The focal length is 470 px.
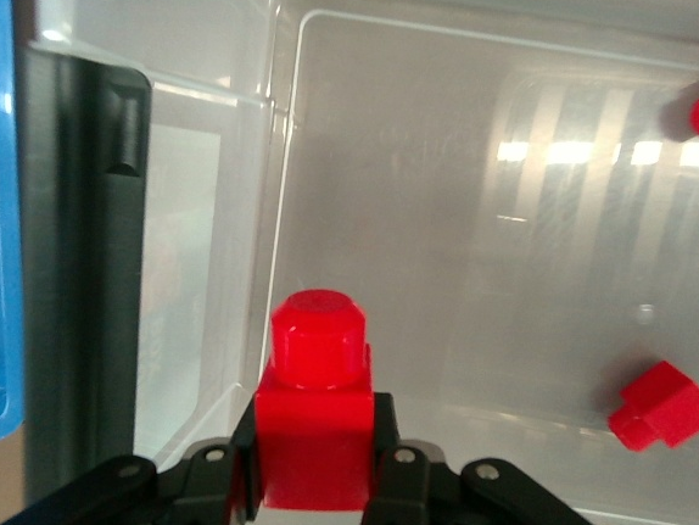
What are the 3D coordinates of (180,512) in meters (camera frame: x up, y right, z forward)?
(-0.048, -0.032, 0.090)

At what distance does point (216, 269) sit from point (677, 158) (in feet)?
0.94

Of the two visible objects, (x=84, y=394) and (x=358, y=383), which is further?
(x=84, y=394)

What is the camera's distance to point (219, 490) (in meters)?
0.10

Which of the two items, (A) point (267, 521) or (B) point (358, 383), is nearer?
(B) point (358, 383)

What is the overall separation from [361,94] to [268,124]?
60 millimetres

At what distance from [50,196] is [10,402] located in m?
0.26

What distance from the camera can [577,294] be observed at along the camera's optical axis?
0.999 ft

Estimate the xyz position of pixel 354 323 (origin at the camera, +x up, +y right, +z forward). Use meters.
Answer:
(-0.016, 0.001, 0.122)

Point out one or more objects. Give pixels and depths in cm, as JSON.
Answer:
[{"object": "red block", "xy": [317, 414], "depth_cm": 11.9}]

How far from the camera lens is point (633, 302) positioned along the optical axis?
0.997 ft

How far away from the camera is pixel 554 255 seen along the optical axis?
0.30 metres

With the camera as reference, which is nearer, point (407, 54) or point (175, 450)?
point (175, 450)

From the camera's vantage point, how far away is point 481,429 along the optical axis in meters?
0.33

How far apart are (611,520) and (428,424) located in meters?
0.15

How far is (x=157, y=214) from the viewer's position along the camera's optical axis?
0.20 m

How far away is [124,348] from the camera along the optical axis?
0.15 meters

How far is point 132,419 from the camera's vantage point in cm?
16.1
